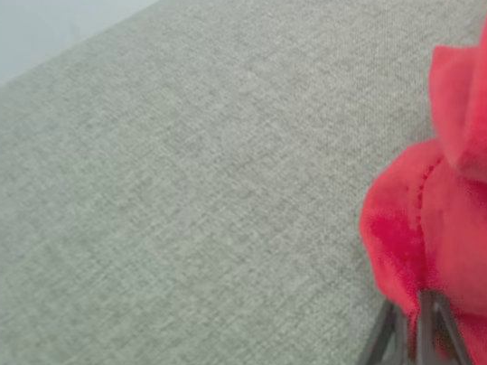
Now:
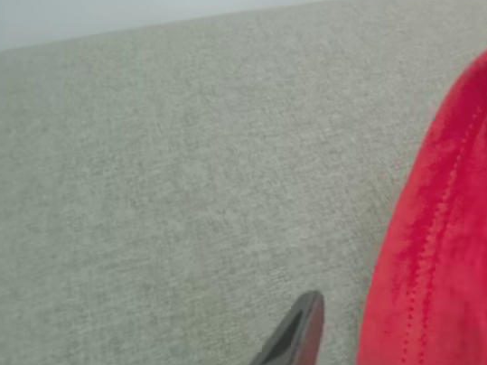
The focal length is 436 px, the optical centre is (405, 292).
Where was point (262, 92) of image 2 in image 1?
out of view
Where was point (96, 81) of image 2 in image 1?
out of view
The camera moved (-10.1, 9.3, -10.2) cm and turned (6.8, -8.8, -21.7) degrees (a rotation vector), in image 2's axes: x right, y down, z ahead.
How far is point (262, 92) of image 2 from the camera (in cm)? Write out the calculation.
Match in image 1: out of view, so can't triangulate
Depth ≈ 20.1 cm
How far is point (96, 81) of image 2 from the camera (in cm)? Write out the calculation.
Match in image 1: out of view, so can't triangulate
Depth ≈ 20.0 cm
